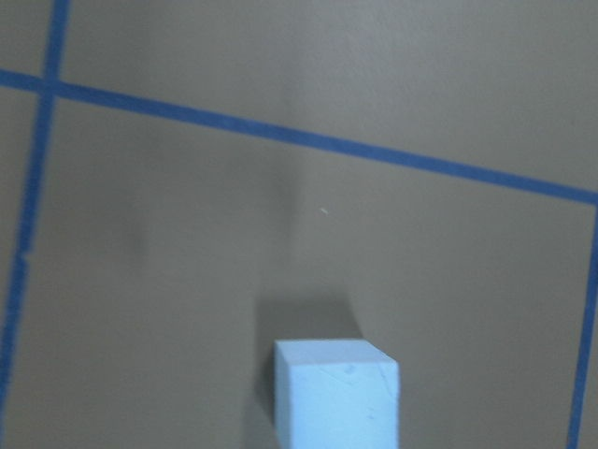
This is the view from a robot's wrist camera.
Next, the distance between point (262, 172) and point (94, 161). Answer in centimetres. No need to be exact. 10 cm
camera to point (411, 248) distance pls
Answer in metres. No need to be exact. 0.29 m
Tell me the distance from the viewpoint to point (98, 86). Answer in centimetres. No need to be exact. 26 cm
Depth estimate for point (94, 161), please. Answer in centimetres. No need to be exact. 26 cm
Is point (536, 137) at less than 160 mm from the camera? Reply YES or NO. NO
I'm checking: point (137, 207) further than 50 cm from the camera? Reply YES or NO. NO
